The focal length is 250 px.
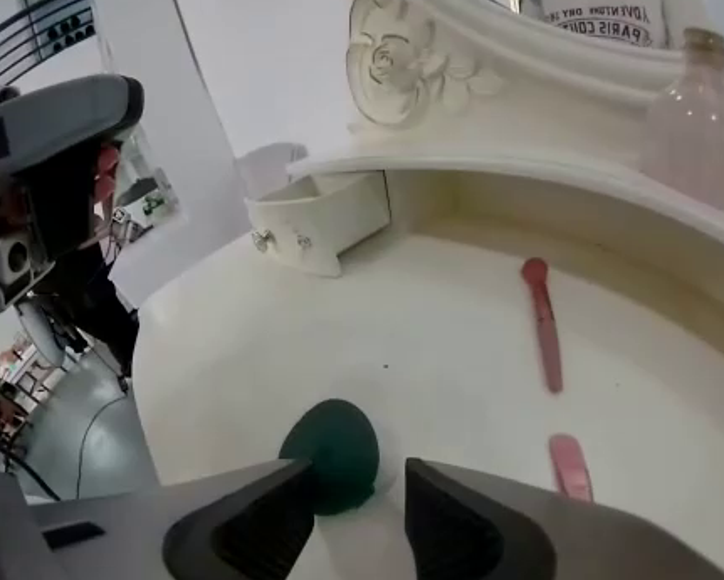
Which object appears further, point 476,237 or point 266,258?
point 266,258

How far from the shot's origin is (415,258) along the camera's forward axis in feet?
0.802

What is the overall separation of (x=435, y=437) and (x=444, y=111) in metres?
0.330

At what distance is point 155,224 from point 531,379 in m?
1.865

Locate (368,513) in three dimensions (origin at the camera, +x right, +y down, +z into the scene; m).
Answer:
(0.003, 0.099, 0.087)

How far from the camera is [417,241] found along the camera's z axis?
271 millimetres

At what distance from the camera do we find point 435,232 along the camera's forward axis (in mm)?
279

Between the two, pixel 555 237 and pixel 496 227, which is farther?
pixel 496 227

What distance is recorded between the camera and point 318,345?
0.594 feet

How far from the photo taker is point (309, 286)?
24.8cm

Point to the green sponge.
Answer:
(335,451)

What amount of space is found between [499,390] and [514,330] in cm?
4.9

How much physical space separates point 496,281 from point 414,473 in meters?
0.163

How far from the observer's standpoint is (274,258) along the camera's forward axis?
0.294 meters

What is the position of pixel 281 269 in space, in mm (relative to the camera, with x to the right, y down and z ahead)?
(-95, -25, 294)

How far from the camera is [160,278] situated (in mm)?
831

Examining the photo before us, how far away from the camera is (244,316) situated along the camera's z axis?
0.775 ft

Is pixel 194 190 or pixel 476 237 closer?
pixel 476 237
